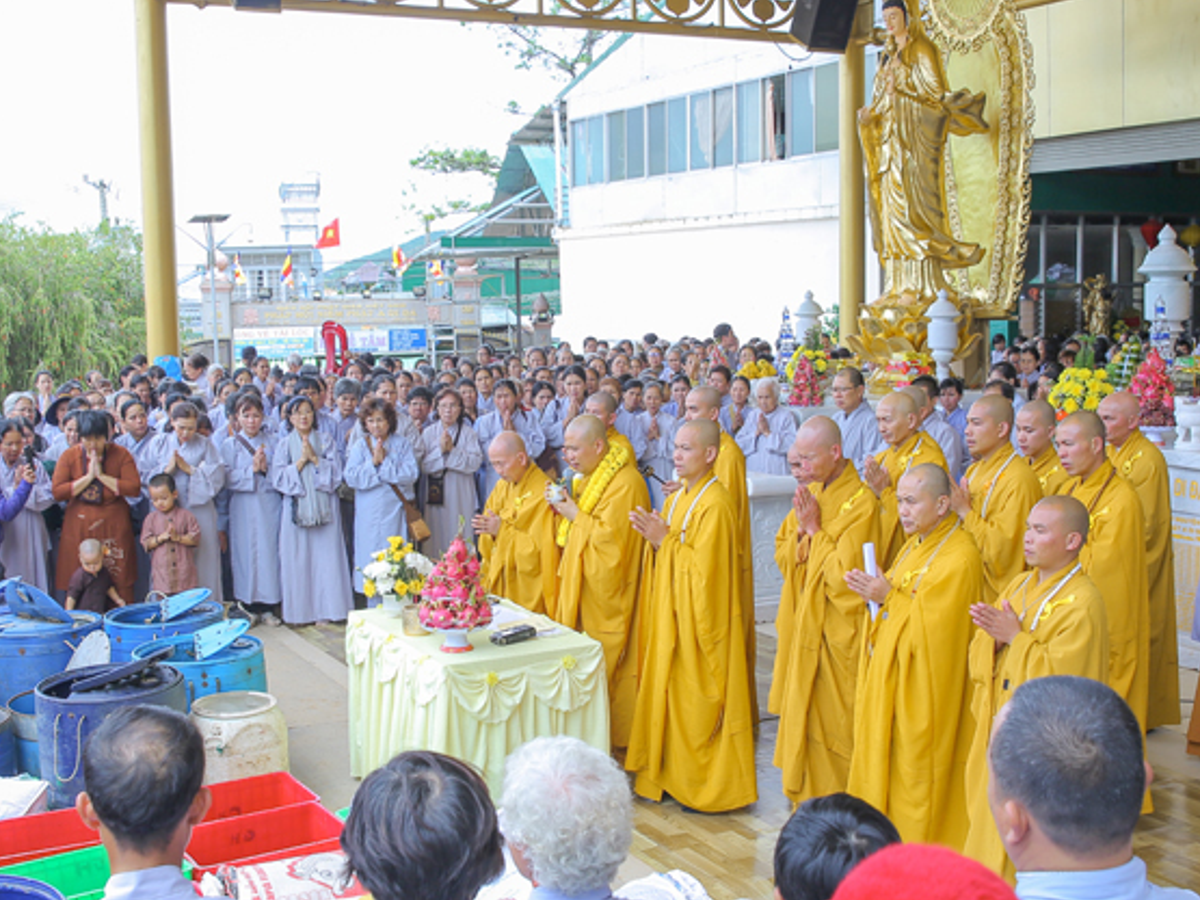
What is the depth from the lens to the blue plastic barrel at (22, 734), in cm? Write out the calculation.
Edge pixels: (21, 694), (29, 777)
Physical size parallel to the image plane ≈ 35.3 cm
Apparent size = √((29 − 21)² + (777 − 694)²) = 83 px
Focal length ≈ 1350 px
Distance = focal length × physical size ÷ apparent size = 1350 × 35.3 ÷ 83 = 574.2 cm
